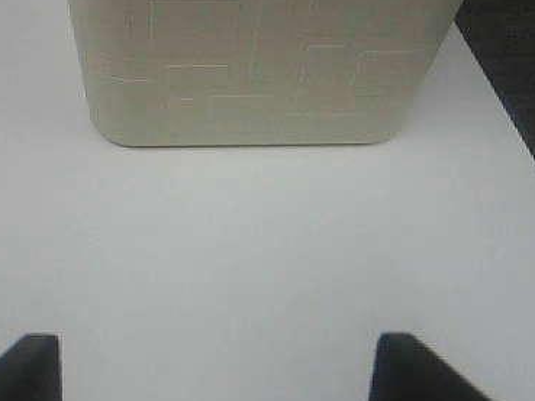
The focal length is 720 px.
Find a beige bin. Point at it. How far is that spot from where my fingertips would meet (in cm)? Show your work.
Where the fingertips would meet: at (217, 387), depth: about 12.0 cm
Beige bin: at (281, 15), depth: about 34.7 cm
Ahead = object depth - fingertip depth = 34.7 - 12.0 = 22.7 cm
Right of the fingertips: about 3.1 cm
Down from the fingertips: about -11.9 cm
Distance = sqrt(ahead^2 + right^2 + down^2) = sqrt(22.7^2 + 3.1^2 + (-11.9)^2) = 25.8 cm
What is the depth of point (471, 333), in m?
0.365
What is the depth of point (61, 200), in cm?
40.2
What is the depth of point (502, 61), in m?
1.747
